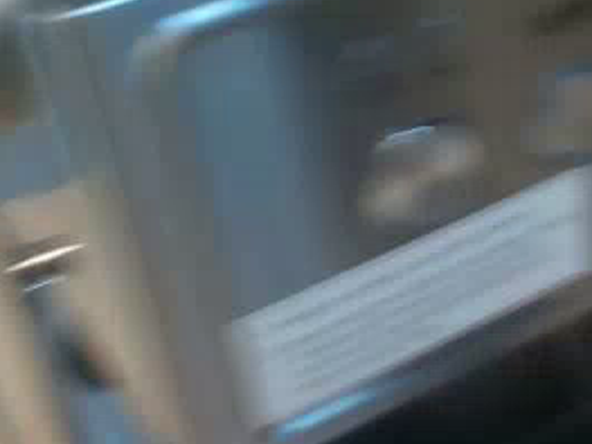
1. Estimate the camera's range to point <444, 12>. Give it in centimeters. A rough figure will do.
20 centimeters.
2. How far away does the espresso machine at <494, 86> sit from the point where this was shot? Give it in centimeters. A rough figure will do.
22 centimeters.
3. For the log: distance between the espresso machine at <494, 86> and point <174, 345>? Give it in centimeters. A rough figure will do.
6 centimeters.
4. What is the distance between the camera and point <428, 30>? Give it in centimeters. A rough figure will do.
20 centimeters.
5. Straight-line distance, point <444, 12> to point <185, 339>? Give it in centimeters. A rough figure will do.
6 centimeters.
6. i need the depth for point <174, 345>
Give it in centimeters. A rough figure will do.
22 centimeters.
7. Which of point <255, 43> and point <455, 332> is at the front, depth-wise?
Point <255, 43>.
